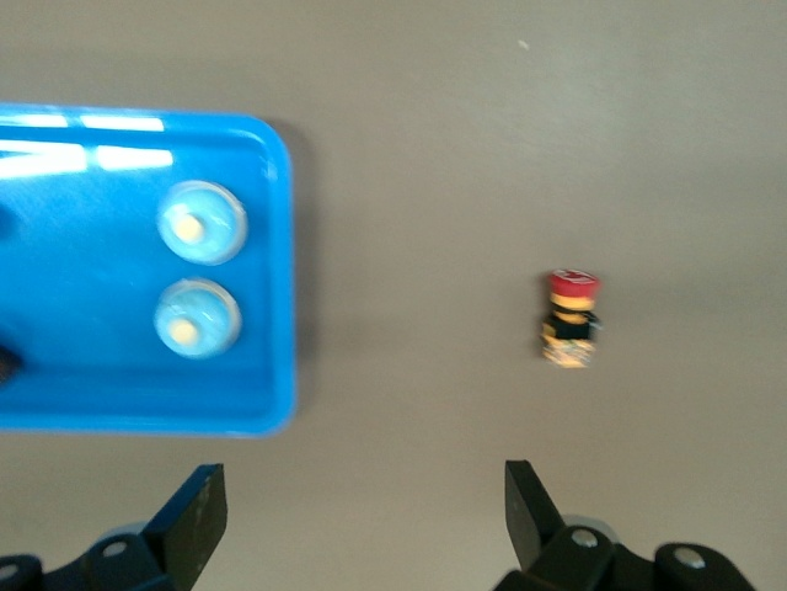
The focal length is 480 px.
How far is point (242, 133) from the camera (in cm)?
34.7
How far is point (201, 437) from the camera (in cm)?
45.2
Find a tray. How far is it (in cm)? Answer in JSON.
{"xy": [85, 320], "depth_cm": 41.4}
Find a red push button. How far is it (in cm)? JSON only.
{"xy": [571, 320], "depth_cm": 39.6}
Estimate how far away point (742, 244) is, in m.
0.409
